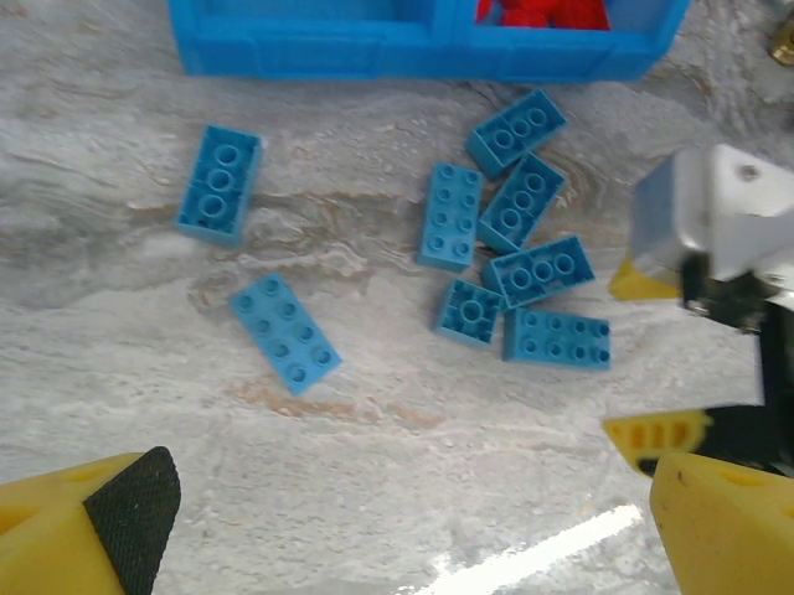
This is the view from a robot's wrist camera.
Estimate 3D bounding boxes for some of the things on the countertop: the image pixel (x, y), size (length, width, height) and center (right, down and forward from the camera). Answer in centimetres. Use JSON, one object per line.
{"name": "blue toy brick", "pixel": [223, 177], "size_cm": [6.8, 3.6, 2.4], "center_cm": [-10.1, -6.2, 28.3]}
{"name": "blue toy brick", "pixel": [531, 189], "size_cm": [7.0, 3.3, 2.4], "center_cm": [7.8, -5.8, 31.8]}
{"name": "blue toy brick", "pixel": [501, 140], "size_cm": [7.1, 3.4, 2.4], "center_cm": [7.9, -10.9, 33.0]}

